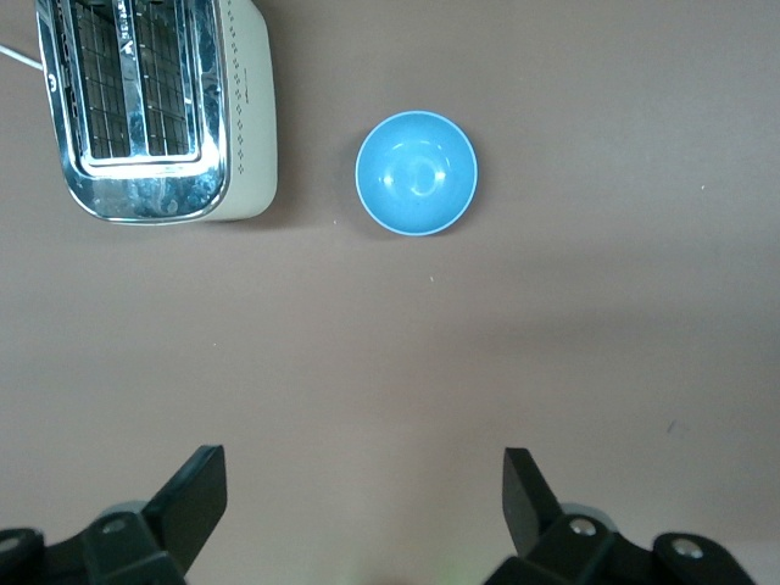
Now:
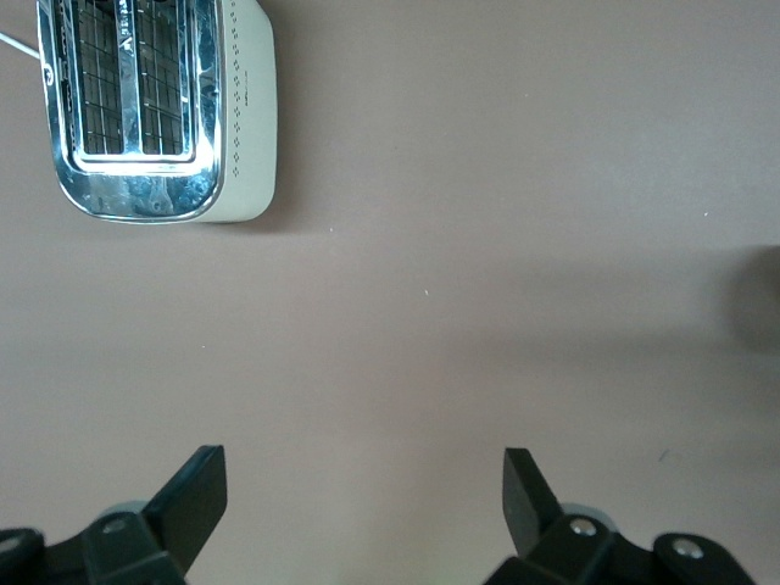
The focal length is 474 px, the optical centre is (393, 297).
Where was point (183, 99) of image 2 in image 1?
[186, 100]
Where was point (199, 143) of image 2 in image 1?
[204, 142]
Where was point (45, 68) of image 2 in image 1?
[48, 76]
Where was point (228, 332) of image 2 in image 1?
[238, 328]
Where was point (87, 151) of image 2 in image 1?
[94, 156]
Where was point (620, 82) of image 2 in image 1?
[613, 61]
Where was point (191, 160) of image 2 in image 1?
[198, 159]
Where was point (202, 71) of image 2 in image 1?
[204, 71]
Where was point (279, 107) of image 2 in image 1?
[277, 103]
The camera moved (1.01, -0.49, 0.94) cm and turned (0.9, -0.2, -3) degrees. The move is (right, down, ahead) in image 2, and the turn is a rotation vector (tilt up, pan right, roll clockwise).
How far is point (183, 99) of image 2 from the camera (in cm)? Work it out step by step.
Match in image 1: (186, 100)
Lens distortion: small
Without the rotation = (186, 100) rotated by (-0.9, 0.2, 3) degrees = (200, 99)
Disparity in x = 200 - 183 = 17 px
Pixels from centre = 200 - 393 = -193 px
Depth = (focal length * move right - pixels from centre * move ahead) / disparity = (474 * 1.01 - (-193) * 0.94) / 17 = (478.74 - (-181.42)) / 17 = 660.16 / 17 = 38.8 cm
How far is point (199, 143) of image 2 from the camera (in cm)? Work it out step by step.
Match in image 1: (204, 142)
Lens distortion: small
Without the rotation = (204, 142) rotated by (-0.9, 0.2, 3) degrees = (215, 141)
Disparity in x = 215 - 199 = 16 px
Pixels from centre = 215 - 393 = -178 px
Depth = (focal length * move right - pixels from centre * move ahead) / disparity = (474 * 1.01 - (-178) * 0.94) / 16 = (478.74 - (-167.32)) / 16 = 646.06 / 16 = 40.4 cm
